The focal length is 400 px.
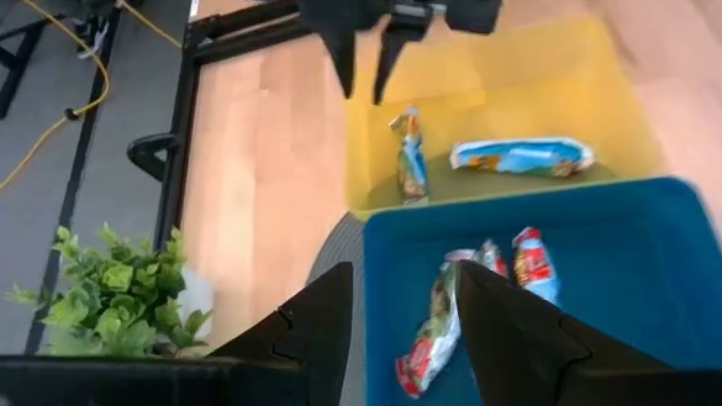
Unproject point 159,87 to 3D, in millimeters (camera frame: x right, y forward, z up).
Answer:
(-1085, 2137, 625)

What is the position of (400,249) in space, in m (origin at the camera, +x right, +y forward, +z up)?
(0.040, 0.402, -0.047)

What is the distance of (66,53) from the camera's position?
2550 mm

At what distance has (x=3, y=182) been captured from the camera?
2.092 metres

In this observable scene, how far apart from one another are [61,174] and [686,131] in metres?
2.464

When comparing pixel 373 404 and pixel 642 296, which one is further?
pixel 642 296

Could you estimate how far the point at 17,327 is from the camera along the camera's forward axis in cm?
161.3

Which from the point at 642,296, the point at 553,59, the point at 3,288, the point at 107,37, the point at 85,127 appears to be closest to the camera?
the point at 642,296

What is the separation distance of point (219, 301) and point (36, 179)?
7.336ft

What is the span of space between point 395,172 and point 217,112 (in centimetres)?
29.0

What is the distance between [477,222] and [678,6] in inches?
14.28

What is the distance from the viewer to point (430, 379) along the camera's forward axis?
32.2 cm

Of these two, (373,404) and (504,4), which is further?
(504,4)

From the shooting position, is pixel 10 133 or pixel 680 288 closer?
pixel 680 288

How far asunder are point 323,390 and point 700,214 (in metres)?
0.336

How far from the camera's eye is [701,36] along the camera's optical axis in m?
0.434

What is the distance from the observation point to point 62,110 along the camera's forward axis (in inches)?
89.72

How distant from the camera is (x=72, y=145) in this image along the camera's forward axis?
2101mm

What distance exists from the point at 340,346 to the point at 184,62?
0.645m

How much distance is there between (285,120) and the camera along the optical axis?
53.0cm

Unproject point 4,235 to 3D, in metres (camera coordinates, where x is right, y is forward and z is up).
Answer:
(-1.737, 1.896, -0.157)

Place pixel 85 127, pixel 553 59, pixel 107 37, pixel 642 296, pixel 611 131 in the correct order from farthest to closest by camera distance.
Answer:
pixel 107 37, pixel 85 127, pixel 553 59, pixel 611 131, pixel 642 296

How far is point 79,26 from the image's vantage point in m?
2.608
